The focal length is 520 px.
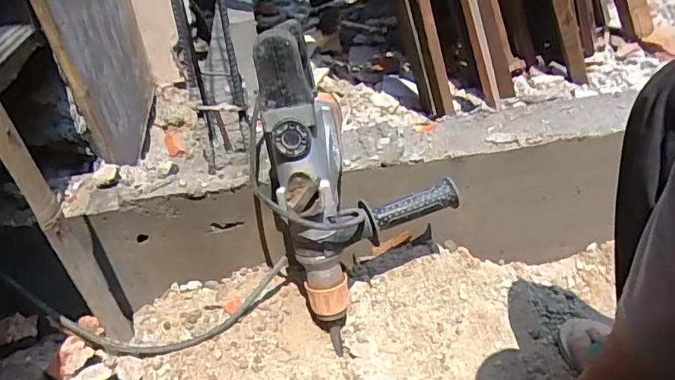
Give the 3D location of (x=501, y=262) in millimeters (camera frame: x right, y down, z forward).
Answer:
(271, 120, 865)

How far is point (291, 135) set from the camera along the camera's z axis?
0.585m

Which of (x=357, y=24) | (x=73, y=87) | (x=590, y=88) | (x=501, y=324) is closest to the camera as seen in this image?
(x=501, y=324)

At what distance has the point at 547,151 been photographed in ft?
2.527

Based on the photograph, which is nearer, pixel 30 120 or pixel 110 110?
pixel 30 120

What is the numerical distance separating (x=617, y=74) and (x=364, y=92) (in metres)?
0.615

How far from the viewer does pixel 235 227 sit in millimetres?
740

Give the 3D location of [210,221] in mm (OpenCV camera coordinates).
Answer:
(-177, 44, 728)

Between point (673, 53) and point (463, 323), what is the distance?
1.067 meters

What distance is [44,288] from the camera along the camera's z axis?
2.228 ft

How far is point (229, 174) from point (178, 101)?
99.7 cm

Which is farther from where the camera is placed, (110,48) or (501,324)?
(110,48)

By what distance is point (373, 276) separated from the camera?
2.534ft

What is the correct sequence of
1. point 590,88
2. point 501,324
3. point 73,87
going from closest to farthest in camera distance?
point 501,324
point 73,87
point 590,88

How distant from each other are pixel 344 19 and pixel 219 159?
3.718 feet

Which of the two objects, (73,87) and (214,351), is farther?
(73,87)

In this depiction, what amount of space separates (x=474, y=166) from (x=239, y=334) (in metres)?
0.401

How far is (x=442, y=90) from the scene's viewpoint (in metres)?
1.150

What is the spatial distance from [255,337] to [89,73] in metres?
0.610

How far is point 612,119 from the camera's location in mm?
807

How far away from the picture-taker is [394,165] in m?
0.739

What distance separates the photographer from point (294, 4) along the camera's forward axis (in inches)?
93.27

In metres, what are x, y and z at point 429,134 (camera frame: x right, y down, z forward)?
(0.144, -0.087, 0.814)
